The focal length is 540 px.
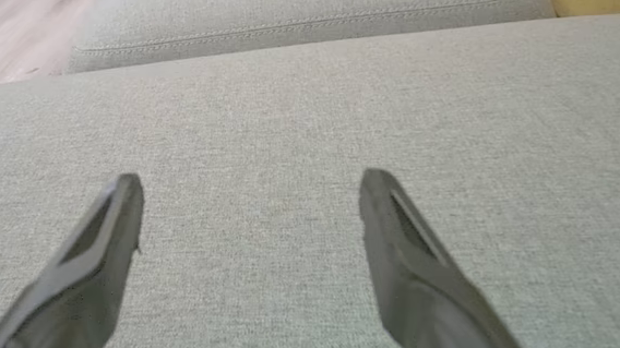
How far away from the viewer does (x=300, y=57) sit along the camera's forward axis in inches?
15.53

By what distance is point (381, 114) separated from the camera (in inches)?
11.91

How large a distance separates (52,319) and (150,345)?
128 millimetres

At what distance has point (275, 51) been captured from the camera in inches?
16.30

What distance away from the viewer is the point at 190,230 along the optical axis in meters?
0.23

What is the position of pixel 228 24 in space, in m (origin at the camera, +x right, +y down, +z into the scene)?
(-0.088, -0.161, 0.568)

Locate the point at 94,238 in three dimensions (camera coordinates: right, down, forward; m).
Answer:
(-0.036, 0.011, 0.087)

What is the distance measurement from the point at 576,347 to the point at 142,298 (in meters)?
0.15

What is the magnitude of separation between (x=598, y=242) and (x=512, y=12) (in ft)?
1.37

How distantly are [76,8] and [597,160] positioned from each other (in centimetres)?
187.2

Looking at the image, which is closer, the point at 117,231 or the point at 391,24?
the point at 117,231

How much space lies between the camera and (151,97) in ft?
1.14

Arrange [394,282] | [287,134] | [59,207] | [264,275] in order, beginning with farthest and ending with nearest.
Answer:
[287,134] > [59,207] > [264,275] > [394,282]

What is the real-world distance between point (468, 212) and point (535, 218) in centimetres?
2.5

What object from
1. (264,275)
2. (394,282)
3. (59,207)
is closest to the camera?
(394,282)

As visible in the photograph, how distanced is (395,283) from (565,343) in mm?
129

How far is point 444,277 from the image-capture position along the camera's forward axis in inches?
3.24

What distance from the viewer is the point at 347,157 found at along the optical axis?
0.27 meters

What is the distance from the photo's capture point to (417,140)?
0.28 metres

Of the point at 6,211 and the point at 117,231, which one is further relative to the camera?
the point at 6,211

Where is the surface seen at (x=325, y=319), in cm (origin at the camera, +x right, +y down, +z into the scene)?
(0.5, 5.2, 19.7)

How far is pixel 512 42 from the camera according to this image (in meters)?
0.39
